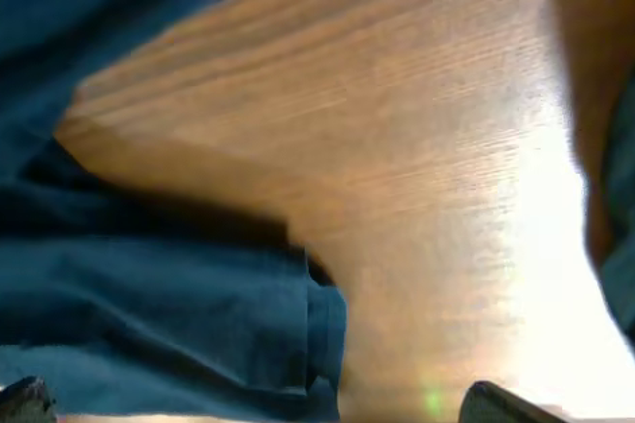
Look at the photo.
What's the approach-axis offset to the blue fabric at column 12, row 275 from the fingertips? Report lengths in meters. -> 0.200 meters ahead.
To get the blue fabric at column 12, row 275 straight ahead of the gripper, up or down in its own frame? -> Move the gripper down.
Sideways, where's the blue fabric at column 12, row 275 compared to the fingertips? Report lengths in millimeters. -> It's 176 millimeters to the left.
